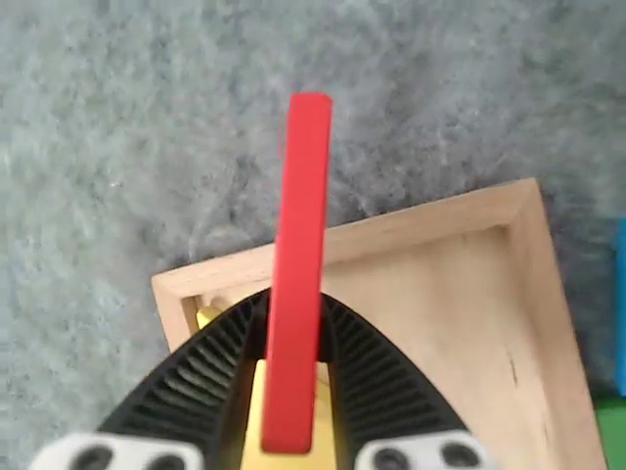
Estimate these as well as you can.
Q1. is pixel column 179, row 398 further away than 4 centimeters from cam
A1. Yes.

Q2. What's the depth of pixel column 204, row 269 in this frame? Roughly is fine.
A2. About 15 centimeters.

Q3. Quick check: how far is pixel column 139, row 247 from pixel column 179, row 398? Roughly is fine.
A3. I get 10 centimeters.

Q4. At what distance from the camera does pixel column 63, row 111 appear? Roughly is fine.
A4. Its depth is about 17 centimeters.

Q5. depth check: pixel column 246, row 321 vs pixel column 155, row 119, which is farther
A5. Looks like pixel column 155, row 119.

